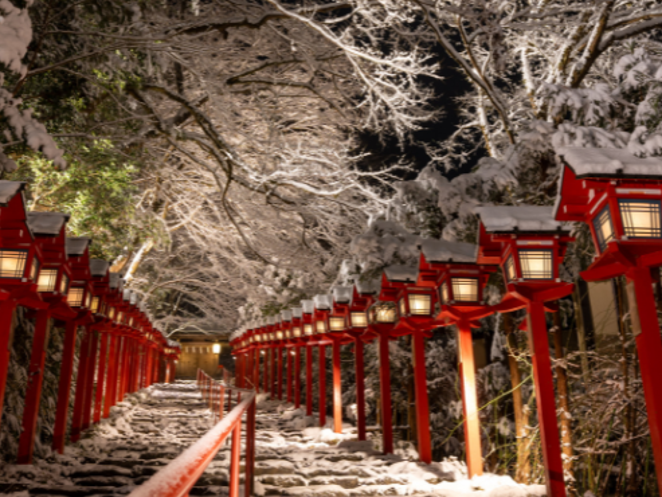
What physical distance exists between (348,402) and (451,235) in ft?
54.6

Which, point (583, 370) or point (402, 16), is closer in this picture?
point (583, 370)

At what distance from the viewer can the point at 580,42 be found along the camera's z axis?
1163cm

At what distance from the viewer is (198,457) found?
6.36 ft

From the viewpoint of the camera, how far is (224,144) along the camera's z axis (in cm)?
1202

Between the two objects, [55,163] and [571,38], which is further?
[571,38]

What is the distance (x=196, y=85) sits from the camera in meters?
14.2

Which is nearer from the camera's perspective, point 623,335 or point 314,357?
point 623,335

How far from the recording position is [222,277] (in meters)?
28.9

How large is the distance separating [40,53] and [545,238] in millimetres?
7270

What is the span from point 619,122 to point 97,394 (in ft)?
43.4

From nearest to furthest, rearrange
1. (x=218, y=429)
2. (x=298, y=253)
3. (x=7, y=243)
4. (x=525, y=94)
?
1. (x=218, y=429)
2. (x=7, y=243)
3. (x=525, y=94)
4. (x=298, y=253)

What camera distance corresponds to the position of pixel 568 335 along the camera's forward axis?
44.3ft

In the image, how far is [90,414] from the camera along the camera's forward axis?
1492cm

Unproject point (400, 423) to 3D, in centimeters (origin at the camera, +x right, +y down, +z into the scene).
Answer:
(231, 571, 2174)

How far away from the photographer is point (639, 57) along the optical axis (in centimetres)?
907

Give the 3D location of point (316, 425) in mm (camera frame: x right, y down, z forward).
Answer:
(-417, 5037, 19052)

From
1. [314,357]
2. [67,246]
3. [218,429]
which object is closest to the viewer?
[218,429]

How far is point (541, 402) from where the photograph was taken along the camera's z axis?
274 inches

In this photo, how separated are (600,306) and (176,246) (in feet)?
54.0

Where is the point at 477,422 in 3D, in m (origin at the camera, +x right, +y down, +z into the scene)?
(1.95, 2.28, 8.76)

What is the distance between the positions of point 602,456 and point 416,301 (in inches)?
134

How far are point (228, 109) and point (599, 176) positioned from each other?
886 cm
